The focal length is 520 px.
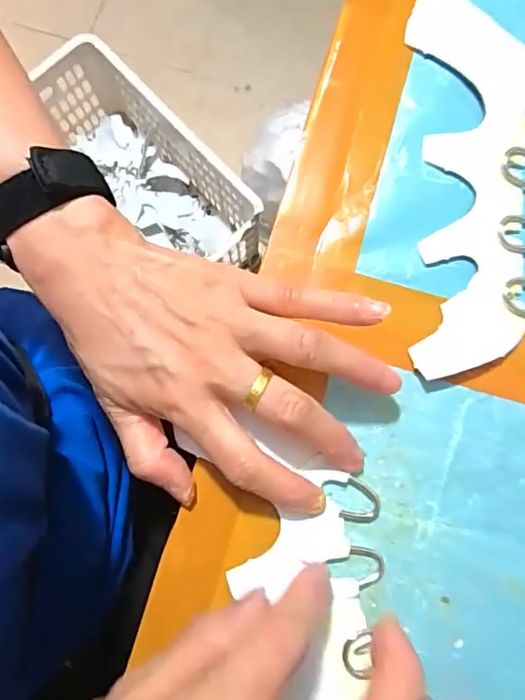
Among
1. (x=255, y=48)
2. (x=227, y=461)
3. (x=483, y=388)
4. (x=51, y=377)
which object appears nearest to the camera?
(x=227, y=461)

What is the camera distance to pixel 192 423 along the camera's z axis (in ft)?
0.76

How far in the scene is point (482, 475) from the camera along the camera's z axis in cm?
25.5

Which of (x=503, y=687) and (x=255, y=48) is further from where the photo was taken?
(x=255, y=48)

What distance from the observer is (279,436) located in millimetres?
241

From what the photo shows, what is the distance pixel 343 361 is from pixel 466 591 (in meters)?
0.13

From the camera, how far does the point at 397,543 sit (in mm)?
252

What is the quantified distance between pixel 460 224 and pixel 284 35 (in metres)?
0.97

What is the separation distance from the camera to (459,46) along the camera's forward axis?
28.5cm

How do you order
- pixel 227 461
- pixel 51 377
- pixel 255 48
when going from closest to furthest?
pixel 227 461
pixel 51 377
pixel 255 48

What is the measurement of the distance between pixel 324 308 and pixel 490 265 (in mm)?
106

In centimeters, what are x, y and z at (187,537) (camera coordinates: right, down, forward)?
(-3.6, 9.0, 25.3)

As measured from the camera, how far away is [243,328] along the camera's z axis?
22.8cm

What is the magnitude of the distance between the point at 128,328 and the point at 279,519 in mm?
116

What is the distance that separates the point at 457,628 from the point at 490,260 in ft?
0.59

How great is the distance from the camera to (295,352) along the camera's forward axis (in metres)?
0.22

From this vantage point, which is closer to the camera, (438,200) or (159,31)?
(438,200)

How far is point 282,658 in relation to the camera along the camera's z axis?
179 mm

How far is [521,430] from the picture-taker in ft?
0.85

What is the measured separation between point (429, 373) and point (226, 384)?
104 mm

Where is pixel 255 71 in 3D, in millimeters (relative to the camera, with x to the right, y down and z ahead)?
(-16, -590, 1077)

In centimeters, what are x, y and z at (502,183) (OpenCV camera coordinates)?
(12.8, -8.9, 27.5)

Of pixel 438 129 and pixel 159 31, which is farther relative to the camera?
pixel 159 31
